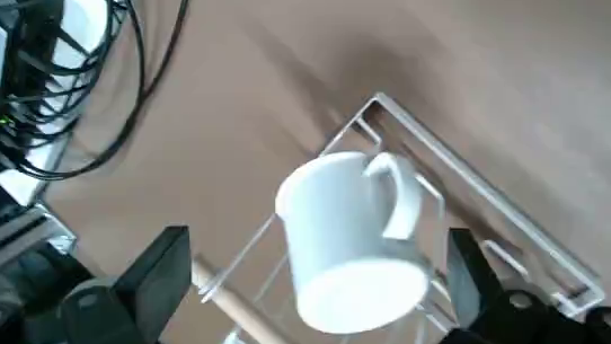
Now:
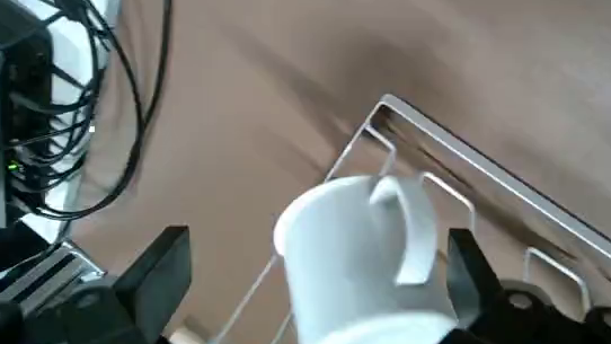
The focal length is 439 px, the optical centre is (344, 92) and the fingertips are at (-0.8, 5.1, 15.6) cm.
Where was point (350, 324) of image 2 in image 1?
[341, 264]
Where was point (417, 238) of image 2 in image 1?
[405, 202]
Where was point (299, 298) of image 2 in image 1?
[294, 247]
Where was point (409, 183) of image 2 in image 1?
[402, 159]
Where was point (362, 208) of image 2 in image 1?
[357, 178]
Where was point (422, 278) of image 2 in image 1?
[405, 235]
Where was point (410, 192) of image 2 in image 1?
[403, 166]
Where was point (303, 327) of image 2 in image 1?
[298, 268]
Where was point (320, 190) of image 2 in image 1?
[320, 161]
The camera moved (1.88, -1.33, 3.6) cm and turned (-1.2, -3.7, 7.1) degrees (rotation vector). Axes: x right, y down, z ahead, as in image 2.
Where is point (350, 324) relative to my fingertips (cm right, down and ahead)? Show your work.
In image 1: (341, 264)
Lens distortion: small
Without the rotation = (341, 264) rotated by (1.2, 3.7, -7.1) degrees = (390, 251)
Parallax in y = 251 − 324 = -73 px
Pixels from centre = 251 − 92 = 159 px
Depth = (focal length × move down − pixels from centre × move ahead) / parallax = (439 × (-1.33) − 159 × 3.6) / (-73) = (-583.87 − 572.4) / (-73) = -1156.27 / (-73) = 15.8 cm
Right of the camera = (x − centre x) × depth / focal length = (350 − 344) × 15.8 / 439 = 0.2 cm
Down from the camera = (y − centre y) × depth / focal length = (324 − 92) × 15.8 / 439 = 8.3 cm
Offset = (right, down, depth) − fingertips = (0.2, 8.3, 15.8) − (-0.8, 5.1, 15.6) = (1.0, 3.2, 0.2) cm
Would the fingertips close on that exact spot? no
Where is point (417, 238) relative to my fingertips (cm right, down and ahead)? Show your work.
In image 1: (405, 202)
Lens distortion: small
Without the rotation = (405, 202) rotated by (1.2, 3.7, -7.1) degrees = (446, 183)
Parallax in y = 183 − 238 = -55 px
Pixels from centre = 183 − 92 = 91 px
Depth = (focal length × move down − pixels from centre × move ahead) / parallax = (439 × (-1.33) − 91 × 3.6) / (-55) = (-583.87 − 327.6) / (-55) = -911.47 / (-55) = 16.6 cm
Right of the camera = (x − centre x) × depth / focal length = (417 − 344) × 16.6 / 439 = 2.8 cm
Down from the camera = (y − centre y) × depth / focal length = (238 − 92) × 16.6 / 439 = 5.5 cm
Offset = (right, down, depth) − fingertips = (2.8, 5.5, 16.6) − (-0.8, 5.1, 15.6) = (3.6, 0.4, 1.0) cm
Would the fingertips close on that exact spot? maybe
